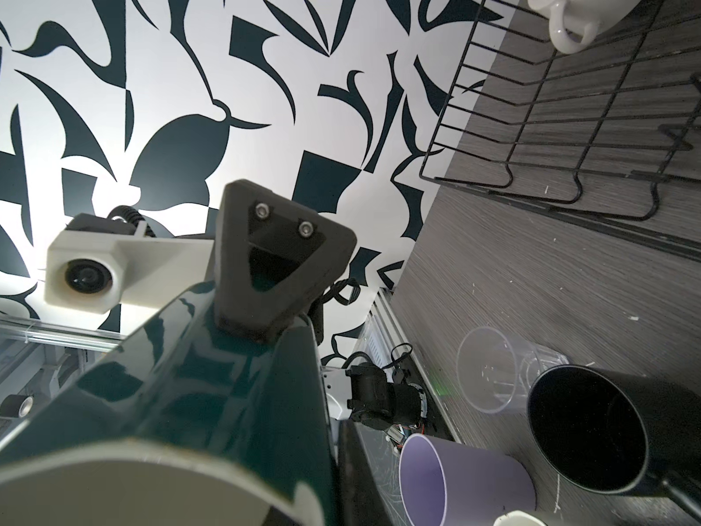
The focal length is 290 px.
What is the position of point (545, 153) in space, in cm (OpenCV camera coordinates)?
(25.6, -13.5, 41.1)

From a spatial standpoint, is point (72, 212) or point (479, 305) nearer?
point (479, 305)

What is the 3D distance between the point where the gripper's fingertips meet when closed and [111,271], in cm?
13.3

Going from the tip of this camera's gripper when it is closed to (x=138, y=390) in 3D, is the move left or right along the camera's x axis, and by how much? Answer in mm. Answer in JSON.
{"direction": "left", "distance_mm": 45}

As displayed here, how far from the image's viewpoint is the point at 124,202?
0.567m

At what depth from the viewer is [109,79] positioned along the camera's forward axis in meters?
0.486

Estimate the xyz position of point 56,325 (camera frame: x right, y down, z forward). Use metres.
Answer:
(-0.694, 0.138, 0.642)

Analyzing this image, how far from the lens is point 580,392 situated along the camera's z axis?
26.9 cm

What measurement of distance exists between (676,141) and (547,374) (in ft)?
0.736

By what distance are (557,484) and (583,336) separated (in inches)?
5.73

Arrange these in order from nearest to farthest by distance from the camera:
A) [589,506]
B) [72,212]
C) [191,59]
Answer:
1. [589,506]
2. [191,59]
3. [72,212]

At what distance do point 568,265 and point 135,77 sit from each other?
712mm

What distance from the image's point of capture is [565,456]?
24.7cm

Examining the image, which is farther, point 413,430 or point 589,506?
point 413,430

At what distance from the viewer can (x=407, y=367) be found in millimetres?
592

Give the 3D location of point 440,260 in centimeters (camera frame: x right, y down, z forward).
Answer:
(17.1, -0.4, 58.0)

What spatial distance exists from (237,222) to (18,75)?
0.685m

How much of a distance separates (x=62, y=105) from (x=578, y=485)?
82.9 centimetres

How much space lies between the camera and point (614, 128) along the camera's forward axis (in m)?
0.339

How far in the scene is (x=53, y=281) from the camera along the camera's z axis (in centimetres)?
13.0

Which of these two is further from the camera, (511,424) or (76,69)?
(76,69)

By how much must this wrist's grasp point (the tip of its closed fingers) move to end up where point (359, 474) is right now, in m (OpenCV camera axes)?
(0.004, -0.004, -0.023)

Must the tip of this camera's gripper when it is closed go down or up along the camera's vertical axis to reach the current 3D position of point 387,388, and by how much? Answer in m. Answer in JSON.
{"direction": "down", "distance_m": 0.144}

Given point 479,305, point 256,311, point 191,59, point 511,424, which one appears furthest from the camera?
point 191,59

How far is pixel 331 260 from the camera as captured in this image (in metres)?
0.115

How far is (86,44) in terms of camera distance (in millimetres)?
461

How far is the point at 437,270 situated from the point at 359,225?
20.6cm
